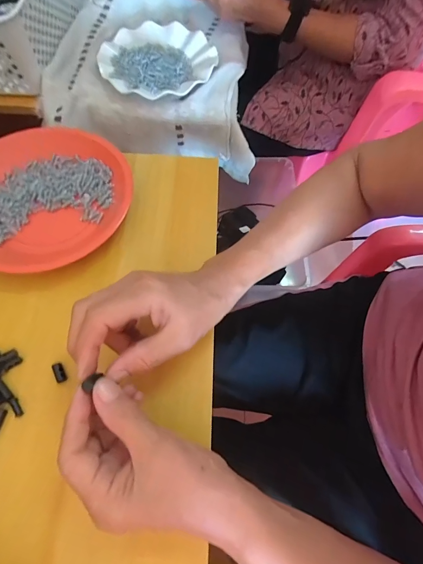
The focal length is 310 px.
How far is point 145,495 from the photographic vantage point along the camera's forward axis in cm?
18.9

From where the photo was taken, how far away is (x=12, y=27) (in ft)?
1.35

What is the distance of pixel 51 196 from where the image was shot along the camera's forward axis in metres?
0.35

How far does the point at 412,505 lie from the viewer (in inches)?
12.63

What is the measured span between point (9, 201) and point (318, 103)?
0.56 meters

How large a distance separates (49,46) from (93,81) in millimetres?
87

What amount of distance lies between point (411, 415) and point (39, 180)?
1.550 feet

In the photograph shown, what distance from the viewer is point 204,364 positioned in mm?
303

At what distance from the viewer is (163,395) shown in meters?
0.29

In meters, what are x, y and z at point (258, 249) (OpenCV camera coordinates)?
(0.045, -0.031, 0.290)

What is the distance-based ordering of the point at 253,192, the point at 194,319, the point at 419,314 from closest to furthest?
the point at 194,319 < the point at 419,314 < the point at 253,192

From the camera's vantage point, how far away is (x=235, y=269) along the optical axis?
277mm

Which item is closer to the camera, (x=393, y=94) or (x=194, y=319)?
(x=194, y=319)

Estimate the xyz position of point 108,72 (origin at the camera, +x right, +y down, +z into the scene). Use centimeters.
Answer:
(-16.4, -33.4, 49.2)

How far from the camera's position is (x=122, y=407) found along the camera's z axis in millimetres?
214

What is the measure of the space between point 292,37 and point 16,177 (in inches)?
19.95

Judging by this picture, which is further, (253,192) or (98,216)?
(253,192)

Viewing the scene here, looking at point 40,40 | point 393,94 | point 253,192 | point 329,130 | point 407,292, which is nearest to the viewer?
point 407,292

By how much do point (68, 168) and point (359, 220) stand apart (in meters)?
0.35

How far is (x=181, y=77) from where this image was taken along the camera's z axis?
19.31 inches

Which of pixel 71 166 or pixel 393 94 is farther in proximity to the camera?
pixel 393 94

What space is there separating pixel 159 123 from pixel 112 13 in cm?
26.8

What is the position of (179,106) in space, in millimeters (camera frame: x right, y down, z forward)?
(-50, -272, 478)
